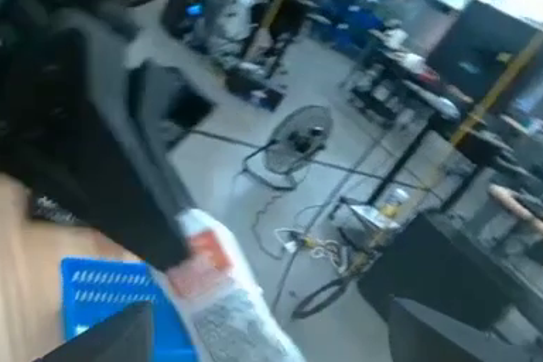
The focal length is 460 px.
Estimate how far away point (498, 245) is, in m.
2.614
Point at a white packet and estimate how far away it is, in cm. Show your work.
Position in the image: (250, 357)
Edges: (185, 326), (258, 284)
Apparent size = sqrt((258 - 185)^2 + (326 - 284)^2) = 84 px
Real size ≈ 2.7 cm
Depth = focal length * real size / apparent size = 460 * 2.7 / 84 = 14.8 cm
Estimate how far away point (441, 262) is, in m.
2.203
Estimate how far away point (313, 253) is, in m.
2.672
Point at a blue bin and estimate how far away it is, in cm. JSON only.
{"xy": [102, 284], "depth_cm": 47.0}
